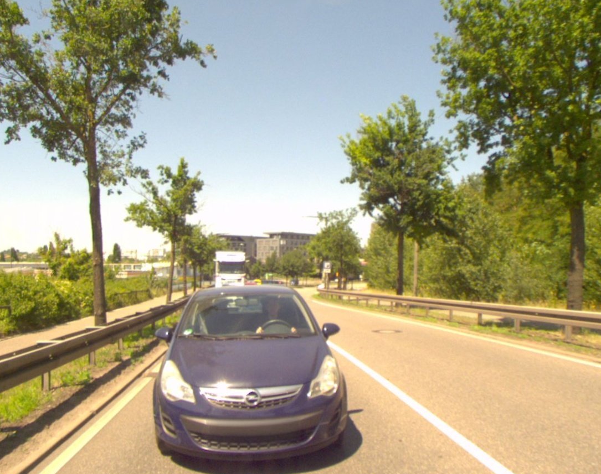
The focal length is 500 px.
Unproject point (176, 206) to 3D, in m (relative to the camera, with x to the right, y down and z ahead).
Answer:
(-5.62, -1.32, 22.37)

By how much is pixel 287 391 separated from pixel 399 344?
8.77 metres

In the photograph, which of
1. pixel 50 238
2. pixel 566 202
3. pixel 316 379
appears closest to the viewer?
pixel 316 379

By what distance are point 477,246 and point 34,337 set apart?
2296 centimetres

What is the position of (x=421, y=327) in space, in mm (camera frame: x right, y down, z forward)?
(3776, 2923, 16244)

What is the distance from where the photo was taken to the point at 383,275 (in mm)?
46100

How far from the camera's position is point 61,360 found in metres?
5.79

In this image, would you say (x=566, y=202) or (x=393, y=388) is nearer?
(x=393, y=388)

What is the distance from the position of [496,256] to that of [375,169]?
8741 mm

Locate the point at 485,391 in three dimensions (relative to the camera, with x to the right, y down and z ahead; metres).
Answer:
(2.54, 2.17, 7.07)

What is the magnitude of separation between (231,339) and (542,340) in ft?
28.9

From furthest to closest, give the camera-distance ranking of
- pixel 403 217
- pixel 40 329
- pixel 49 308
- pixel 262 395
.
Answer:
pixel 403 217
pixel 49 308
pixel 40 329
pixel 262 395

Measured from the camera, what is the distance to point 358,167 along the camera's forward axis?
24.4 metres

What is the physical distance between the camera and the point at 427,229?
25410 mm

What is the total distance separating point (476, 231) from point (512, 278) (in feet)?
10.4

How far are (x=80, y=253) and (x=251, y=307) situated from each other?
25332 mm

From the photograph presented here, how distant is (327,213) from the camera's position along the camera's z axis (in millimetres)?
35000

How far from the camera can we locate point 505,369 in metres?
8.74

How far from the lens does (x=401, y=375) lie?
8.39 m

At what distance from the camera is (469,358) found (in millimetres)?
10004

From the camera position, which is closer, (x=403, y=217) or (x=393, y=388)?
(x=393, y=388)

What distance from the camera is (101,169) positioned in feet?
36.5
